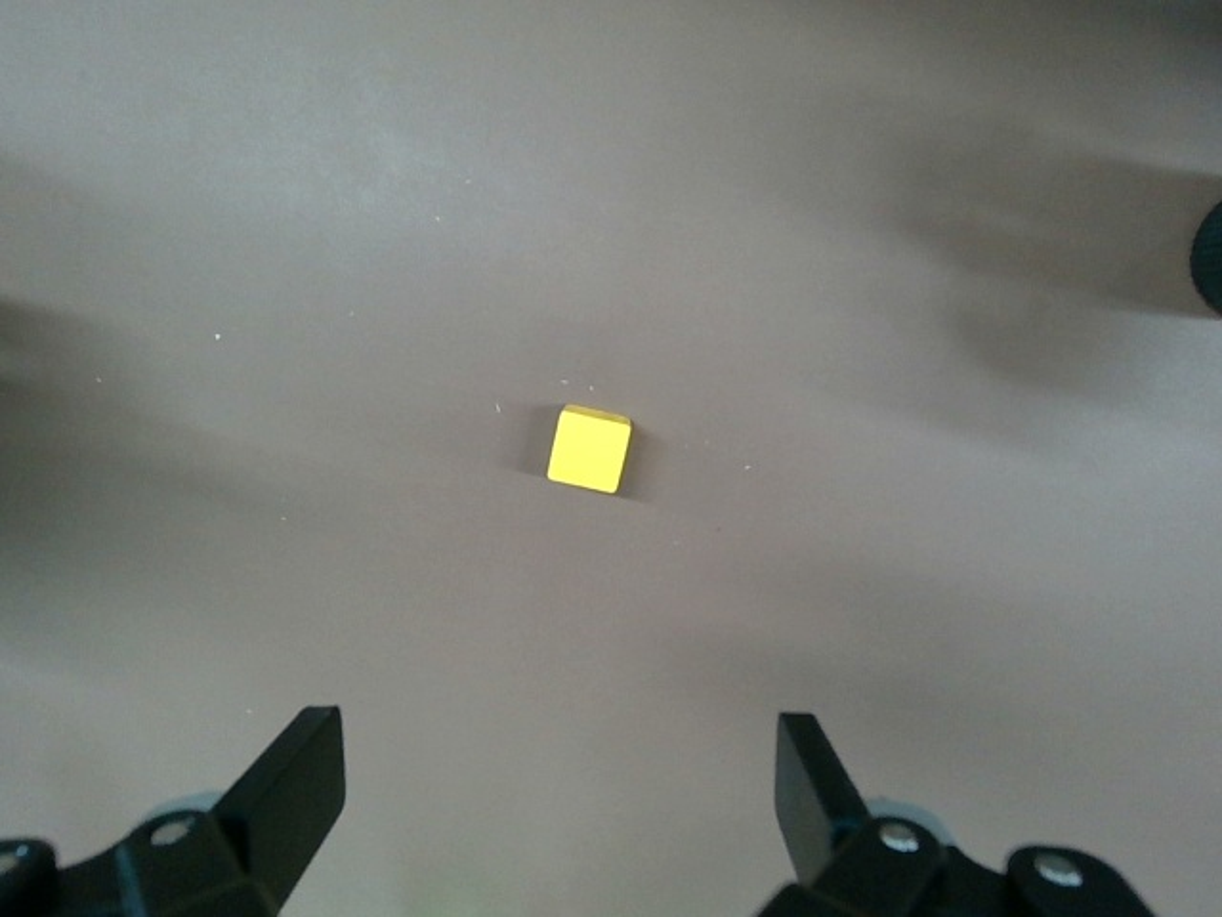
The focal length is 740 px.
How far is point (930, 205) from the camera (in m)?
0.523
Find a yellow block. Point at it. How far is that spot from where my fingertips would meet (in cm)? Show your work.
Where the fingertips would meet: at (567, 730), depth ≈ 16.4 cm
Yellow block: at (592, 438), depth ≈ 51.0 cm
Forward = object depth - fingertip depth = 51.0 - 16.4 = 34.6 cm
Right of the fingertips ≈ -0.5 cm
Down from the fingertips ≈ -7.6 cm
Total distance = √(forward² + right² + down²) = √(34.6² + (-0.5)² + (-7.6)²) = 35.4 cm
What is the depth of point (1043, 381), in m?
0.542
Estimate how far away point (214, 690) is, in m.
0.610
